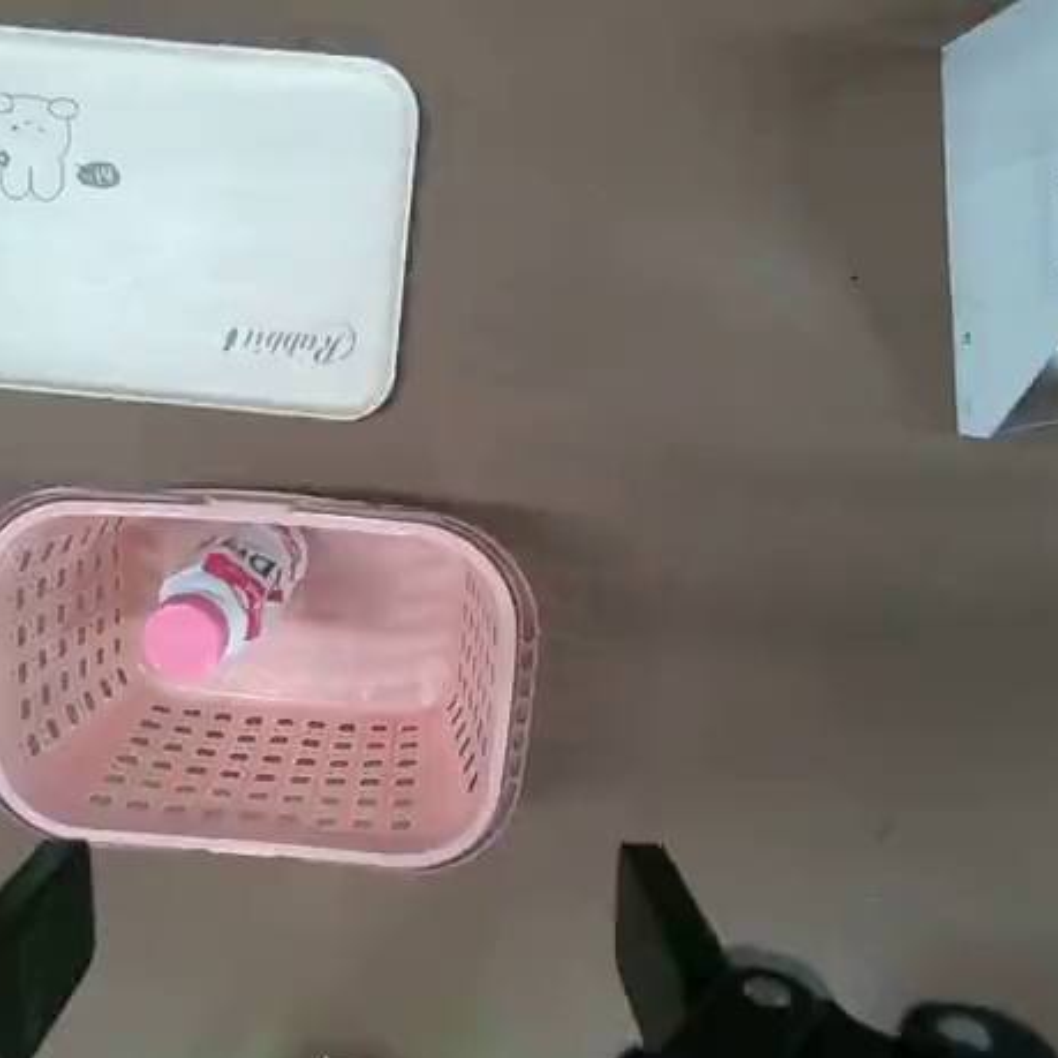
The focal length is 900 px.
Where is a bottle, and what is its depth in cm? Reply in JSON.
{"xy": [215, 605], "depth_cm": 44.1}
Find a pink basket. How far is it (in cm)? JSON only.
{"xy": [360, 738], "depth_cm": 62.3}
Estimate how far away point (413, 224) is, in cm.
57.3
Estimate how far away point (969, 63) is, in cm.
52.2
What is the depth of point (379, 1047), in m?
0.72
